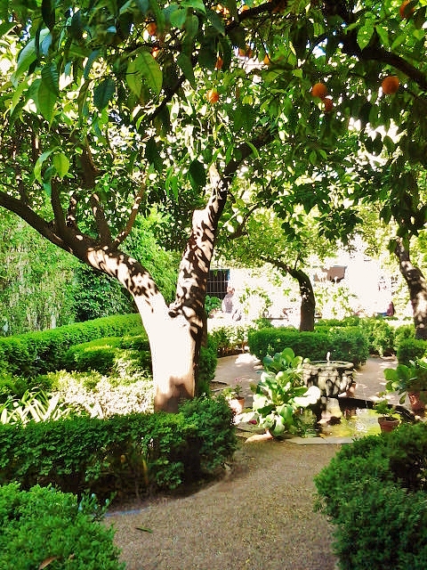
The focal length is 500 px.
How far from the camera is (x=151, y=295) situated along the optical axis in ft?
19.0

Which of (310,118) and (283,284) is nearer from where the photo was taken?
(310,118)

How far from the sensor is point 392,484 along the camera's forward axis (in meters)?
2.82

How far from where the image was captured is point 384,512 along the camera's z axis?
99.5 inches

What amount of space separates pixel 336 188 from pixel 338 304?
11631 mm

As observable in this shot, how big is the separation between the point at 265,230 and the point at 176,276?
477 cm

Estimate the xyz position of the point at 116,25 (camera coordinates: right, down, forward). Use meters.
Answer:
(-0.22, -0.60, 1.14)

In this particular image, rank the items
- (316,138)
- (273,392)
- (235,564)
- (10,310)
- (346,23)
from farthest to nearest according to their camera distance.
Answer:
(10,310) > (273,392) > (316,138) > (235,564) > (346,23)

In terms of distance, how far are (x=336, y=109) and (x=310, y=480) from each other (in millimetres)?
4060

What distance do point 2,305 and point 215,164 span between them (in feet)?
17.8

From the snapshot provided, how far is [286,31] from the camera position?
7.79 feet

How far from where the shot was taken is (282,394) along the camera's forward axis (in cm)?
694

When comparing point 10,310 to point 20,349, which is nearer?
point 20,349

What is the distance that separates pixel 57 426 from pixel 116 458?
0.66 m

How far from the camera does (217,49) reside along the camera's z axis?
1587 millimetres

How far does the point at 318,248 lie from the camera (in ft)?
41.9

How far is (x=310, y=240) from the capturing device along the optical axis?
1258cm

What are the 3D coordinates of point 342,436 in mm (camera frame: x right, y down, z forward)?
(1782, 2088, 6816)

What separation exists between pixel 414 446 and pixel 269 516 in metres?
1.56

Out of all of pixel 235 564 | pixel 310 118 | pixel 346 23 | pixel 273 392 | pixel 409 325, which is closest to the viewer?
pixel 346 23

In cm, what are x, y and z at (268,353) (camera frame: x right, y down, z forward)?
(139, 173, 1259)

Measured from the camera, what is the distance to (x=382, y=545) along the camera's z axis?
254cm

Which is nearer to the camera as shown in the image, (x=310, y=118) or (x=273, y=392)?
(x=310, y=118)
